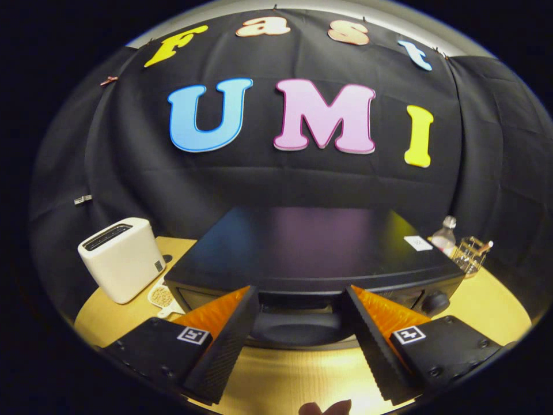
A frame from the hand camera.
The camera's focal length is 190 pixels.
Q1. What's the camera-distance offset of the surface at x=339, y=137 beyond the oven located at x=307, y=253? Report lengths in centimetres. Round it. Spell it out.
A1. forty centimetres

Q2. What's the camera-distance offset of the surface at x=372, y=189 beyond the knob located at x=436, y=301? Report lengths in centimetres. Round it. Spell it out.
A2. fifty-three centimetres

Q3. What's the camera-distance offset of the surface at x=214, y=181 beyond the surface at x=326, y=241? Report lengths in centimetres. Round it. Spell it out.
A3. forty-four centimetres

